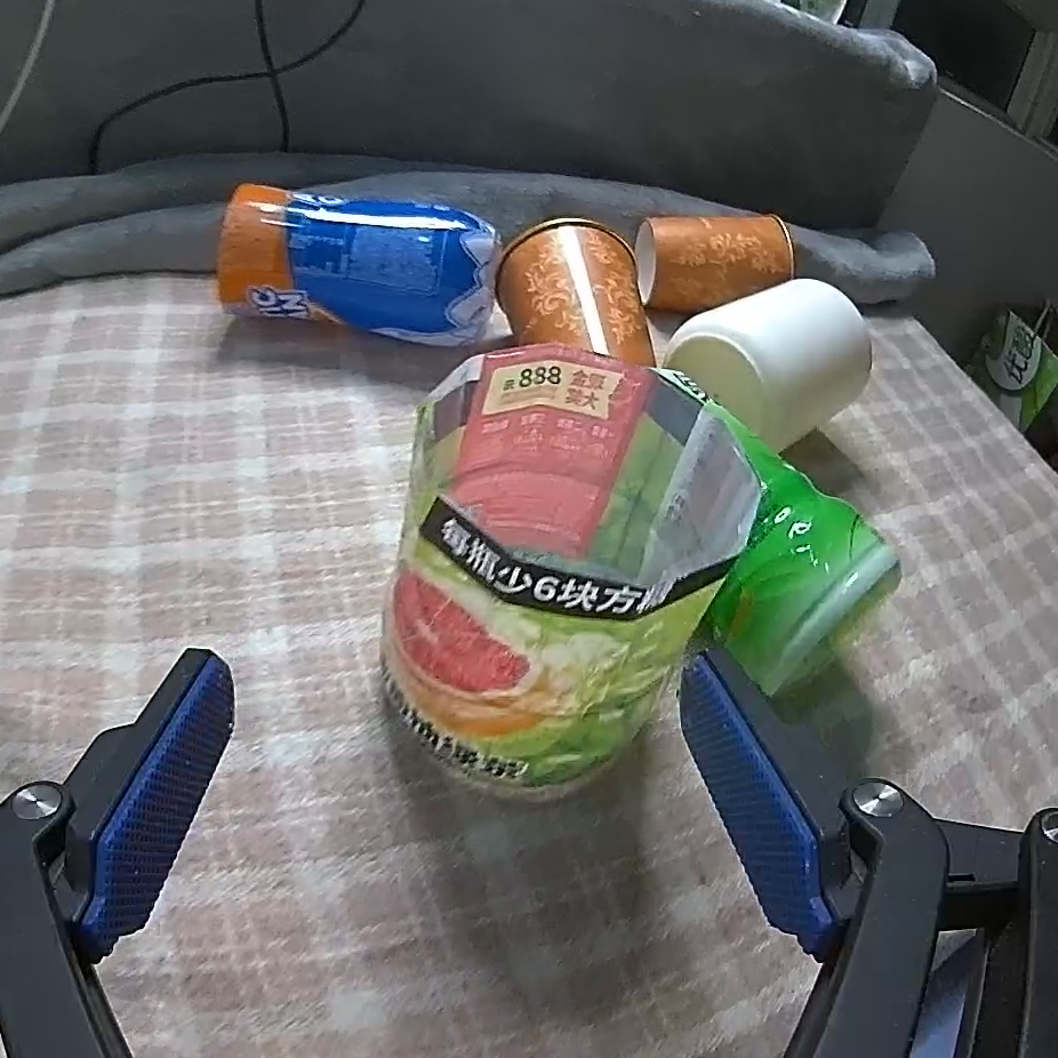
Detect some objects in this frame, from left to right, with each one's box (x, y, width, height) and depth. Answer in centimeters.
orange paper cup: [496, 218, 160, 149]; 29.0 cm
orange paper cup: [634, 216, 160, 97]; 36.4 cm

